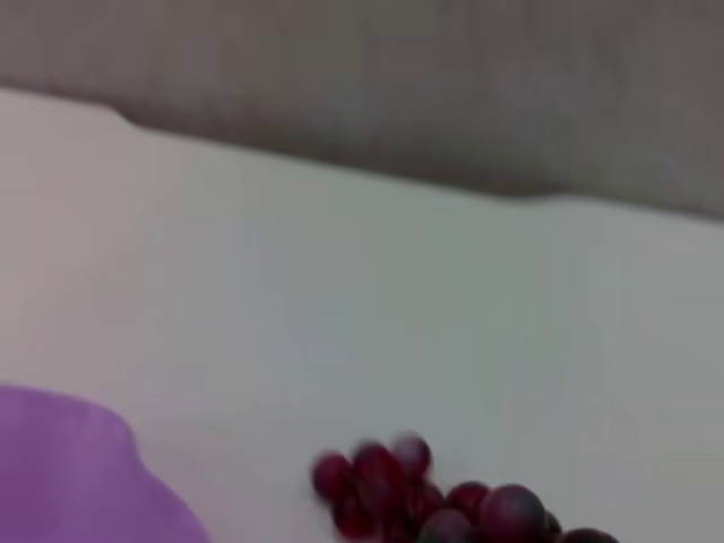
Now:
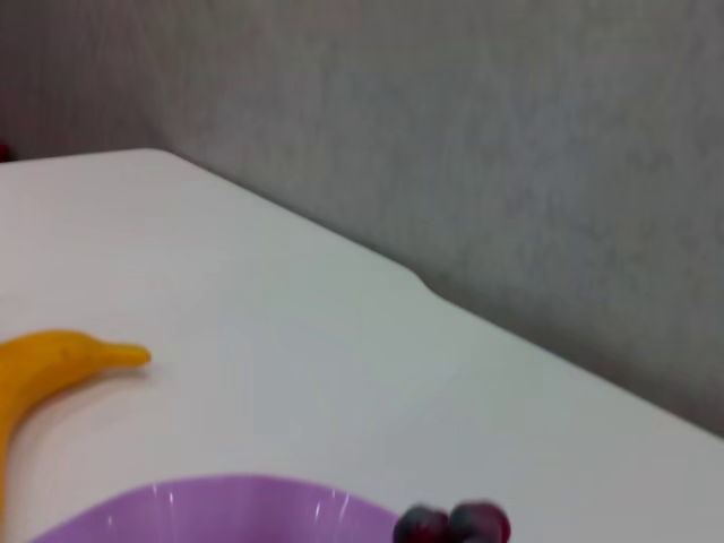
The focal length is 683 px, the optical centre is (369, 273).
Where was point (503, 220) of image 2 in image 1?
[171, 29]
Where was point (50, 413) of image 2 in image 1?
out of view
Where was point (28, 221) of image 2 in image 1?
out of view
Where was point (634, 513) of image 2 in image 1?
[332, 291]
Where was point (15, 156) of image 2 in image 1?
out of view
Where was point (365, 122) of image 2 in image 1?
out of view
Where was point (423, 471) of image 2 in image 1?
[105, 322]
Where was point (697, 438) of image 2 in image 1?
[402, 201]
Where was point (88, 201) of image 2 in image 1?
out of view
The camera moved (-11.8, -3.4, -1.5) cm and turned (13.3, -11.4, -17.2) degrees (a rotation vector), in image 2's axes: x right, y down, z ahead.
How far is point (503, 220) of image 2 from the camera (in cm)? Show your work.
In image 1: (171, 29)
Lens distortion: small
Without the rotation = (171, 29) rotated by (-13.3, 11.4, 17.2) degrees = (369, 176)
Shift in x = 369 - 503 = -134 px
Pixels from centre = 369 - 369 = 0 px
Depth = (focal length * move right - pixels from centre * move ahead) / shift = (683 * (-11.8) - 0 * (-1.5)) / (-134) = (-8059.4 - 0) / (-134) = -8059.4 / (-134) = 60.1 cm
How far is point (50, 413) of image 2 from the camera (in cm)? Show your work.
In image 1: out of view, so can't triangulate
Depth ≈ 38.7 cm
